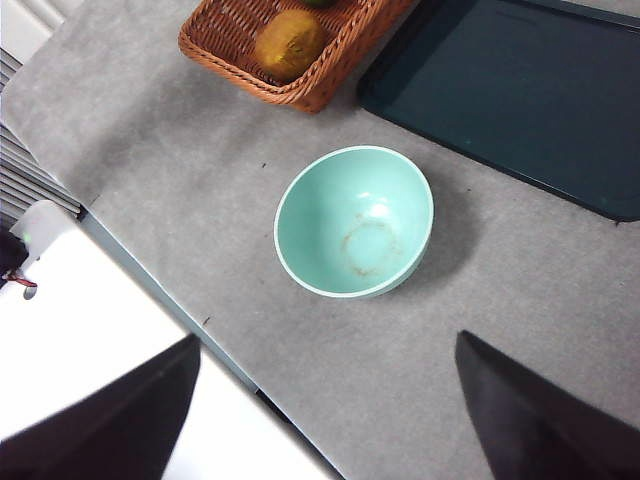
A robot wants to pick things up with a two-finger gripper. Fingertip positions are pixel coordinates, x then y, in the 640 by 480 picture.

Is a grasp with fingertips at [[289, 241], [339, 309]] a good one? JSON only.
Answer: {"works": false, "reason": "too_narrow"}

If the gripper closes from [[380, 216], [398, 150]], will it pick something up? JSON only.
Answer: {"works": true}

